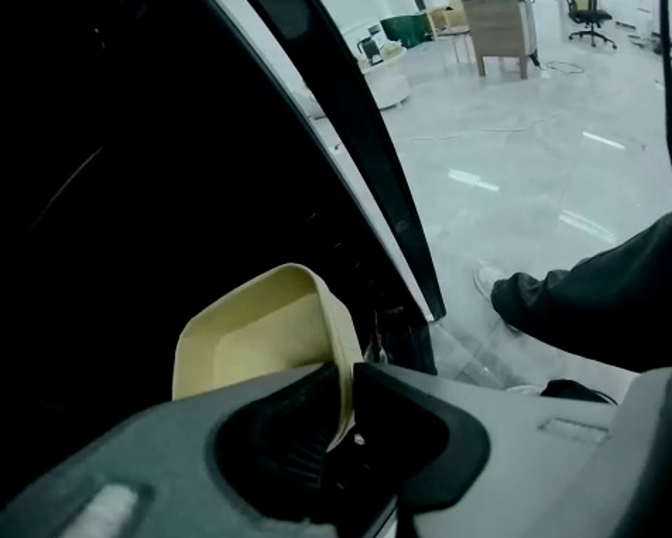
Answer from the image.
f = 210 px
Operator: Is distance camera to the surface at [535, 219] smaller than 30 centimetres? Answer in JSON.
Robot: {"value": false}
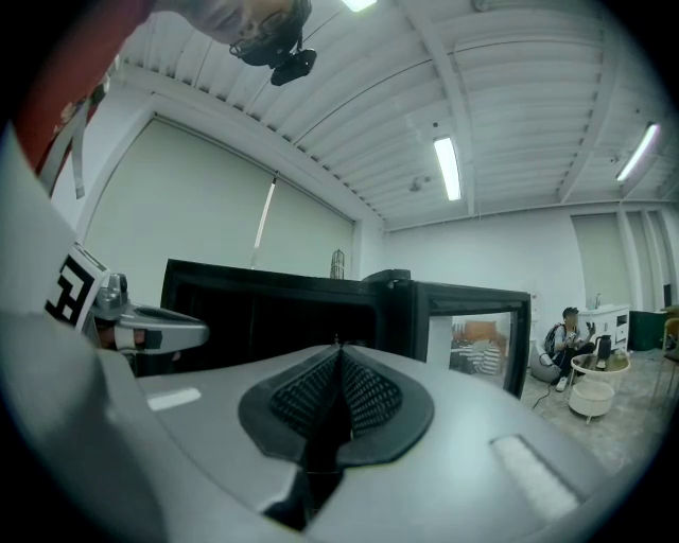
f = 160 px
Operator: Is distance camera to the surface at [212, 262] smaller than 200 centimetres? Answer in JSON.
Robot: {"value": true}
